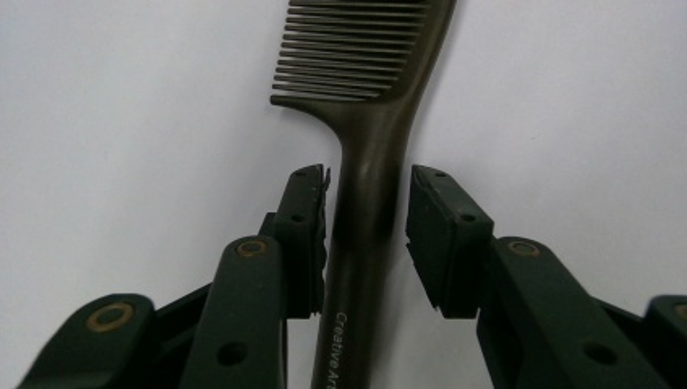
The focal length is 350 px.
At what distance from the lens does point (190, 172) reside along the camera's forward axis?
0.125 m

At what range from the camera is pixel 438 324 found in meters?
0.117

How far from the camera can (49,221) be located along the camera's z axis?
13.7cm

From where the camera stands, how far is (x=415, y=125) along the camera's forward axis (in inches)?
4.38

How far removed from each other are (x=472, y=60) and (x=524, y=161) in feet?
0.113

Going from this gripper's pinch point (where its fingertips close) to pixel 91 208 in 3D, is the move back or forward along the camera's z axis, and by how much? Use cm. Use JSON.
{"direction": "forward", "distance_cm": 2.2}

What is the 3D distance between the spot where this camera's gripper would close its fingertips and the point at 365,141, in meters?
0.023

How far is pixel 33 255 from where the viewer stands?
14.0cm

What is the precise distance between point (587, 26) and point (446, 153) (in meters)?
0.053

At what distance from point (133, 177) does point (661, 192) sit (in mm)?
173

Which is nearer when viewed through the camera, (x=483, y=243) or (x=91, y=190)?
(x=483, y=243)

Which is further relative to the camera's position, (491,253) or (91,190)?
(91,190)

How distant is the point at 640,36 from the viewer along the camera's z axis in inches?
3.89

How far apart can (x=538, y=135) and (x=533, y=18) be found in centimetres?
3.4

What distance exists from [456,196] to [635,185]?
0.065 metres

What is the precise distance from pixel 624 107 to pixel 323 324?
0.108m

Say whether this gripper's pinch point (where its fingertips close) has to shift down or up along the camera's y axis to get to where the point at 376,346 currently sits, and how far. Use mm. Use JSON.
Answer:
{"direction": "down", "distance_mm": 49}

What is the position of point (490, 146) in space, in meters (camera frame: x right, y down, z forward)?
(0.045, -0.015, 0.108)

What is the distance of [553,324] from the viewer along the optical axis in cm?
4.9

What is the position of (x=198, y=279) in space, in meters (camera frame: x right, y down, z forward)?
(-0.054, 0.031, 0.130)

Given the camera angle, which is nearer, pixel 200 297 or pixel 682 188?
pixel 200 297

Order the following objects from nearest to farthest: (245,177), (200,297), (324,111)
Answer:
(200,297), (324,111), (245,177)

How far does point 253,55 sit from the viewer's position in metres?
0.117

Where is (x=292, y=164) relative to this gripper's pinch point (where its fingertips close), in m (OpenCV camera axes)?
(-0.027, -0.012, 0.007)

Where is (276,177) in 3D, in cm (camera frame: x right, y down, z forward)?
(-2.3, -0.6, 12.0)

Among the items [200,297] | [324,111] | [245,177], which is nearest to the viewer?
[200,297]

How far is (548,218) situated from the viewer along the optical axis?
0.355 feet
